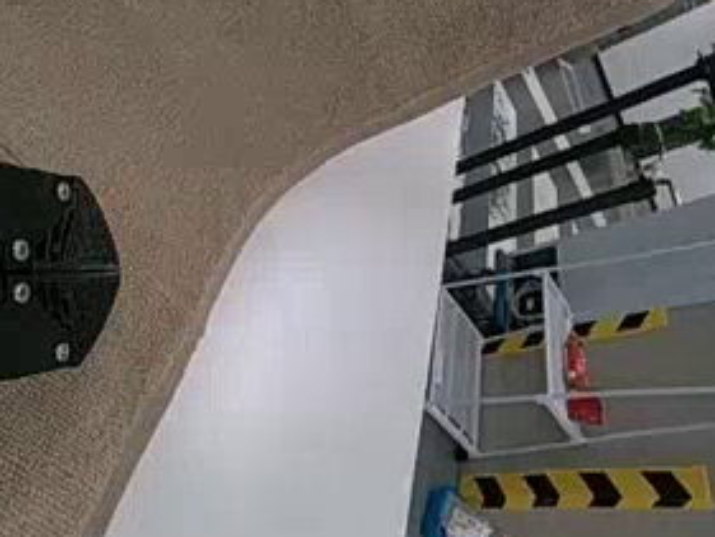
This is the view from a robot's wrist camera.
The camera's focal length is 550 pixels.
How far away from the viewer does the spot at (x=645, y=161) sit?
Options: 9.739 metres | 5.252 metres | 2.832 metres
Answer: 9.739 metres
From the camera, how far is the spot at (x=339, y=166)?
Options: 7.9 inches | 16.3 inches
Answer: 16.3 inches
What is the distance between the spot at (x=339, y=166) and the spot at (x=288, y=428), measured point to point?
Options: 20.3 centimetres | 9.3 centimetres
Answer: 20.3 centimetres
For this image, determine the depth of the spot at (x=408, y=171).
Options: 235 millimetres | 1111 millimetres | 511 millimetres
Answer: 511 millimetres
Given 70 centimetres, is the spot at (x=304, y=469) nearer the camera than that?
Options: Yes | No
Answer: Yes
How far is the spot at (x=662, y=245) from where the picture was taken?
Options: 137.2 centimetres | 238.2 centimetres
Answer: 238.2 centimetres
